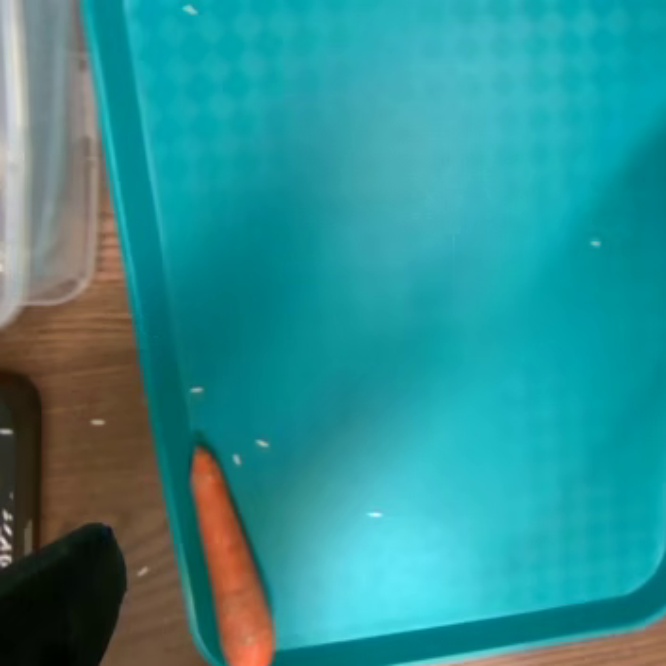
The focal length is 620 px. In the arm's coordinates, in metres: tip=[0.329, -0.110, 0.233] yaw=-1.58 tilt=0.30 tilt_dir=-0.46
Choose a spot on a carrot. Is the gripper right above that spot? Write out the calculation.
Carrot: pixel (242, 610)
Where the gripper would land: (345, 321)
Gap right in the image: about -0.057 m
Gap up in the image: about -0.151 m
Image right, in the arm's axes = (cos(yaw), sin(yaw)) = (cos(-1.58), sin(-1.58)) = (-0.009, -1.000)
Image up, in the arm's axes = (-sin(yaw), cos(yaw)) = (1.000, -0.009)
Move = gap right * image right + gap up * image up = -0.057 * (-0.009, -1.000) + (-0.151) * (1.000, -0.009) = (-0.150, 0.058) m
Target = tip + move = (0.329, -0.110) + (-0.150, 0.058) = (0.179, -0.052) m
Distance to move = sqrt((-0.150)^2 + 0.058^2) = 0.161 m
Lined up (within 0.02 m)? 0.161 >= 0.02, so no
